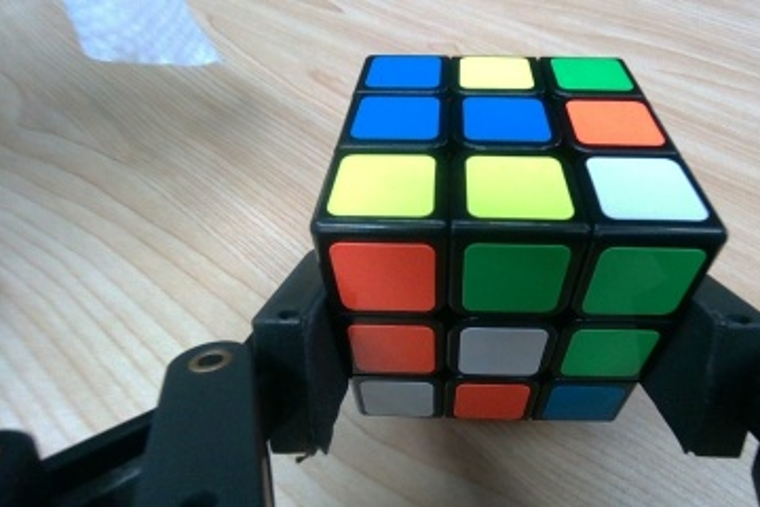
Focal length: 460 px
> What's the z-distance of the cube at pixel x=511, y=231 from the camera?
5.6cm
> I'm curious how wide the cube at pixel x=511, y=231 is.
5.1cm
